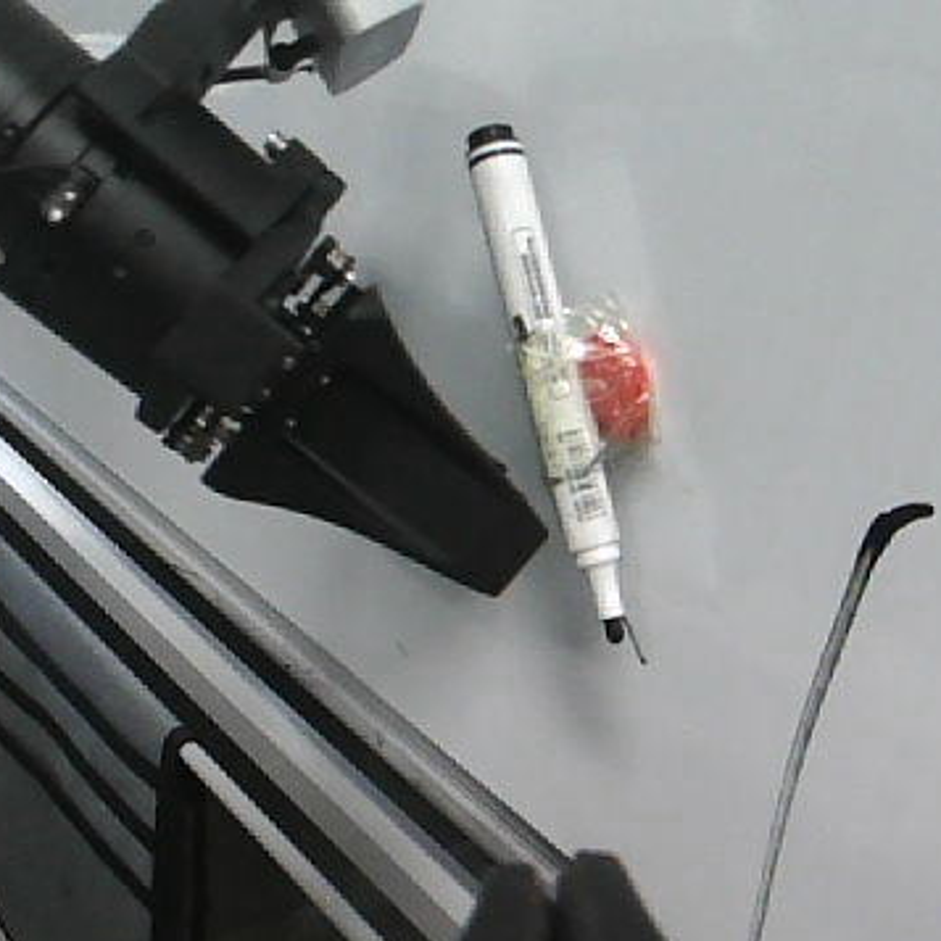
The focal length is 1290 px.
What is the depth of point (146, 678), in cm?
62.7
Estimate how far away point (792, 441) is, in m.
0.300
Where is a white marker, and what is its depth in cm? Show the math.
Location: (570, 446)
Opposite edges: (489, 128), (619, 642)
Size in the image = √((619 - 489)² + (642 - 128)²) = 530 px
True size ≈ 13.5 cm
Distance = focal length × true size / size in the image = 1290 × 13.5 / 530 = 32.9 cm
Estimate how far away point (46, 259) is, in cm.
28.3
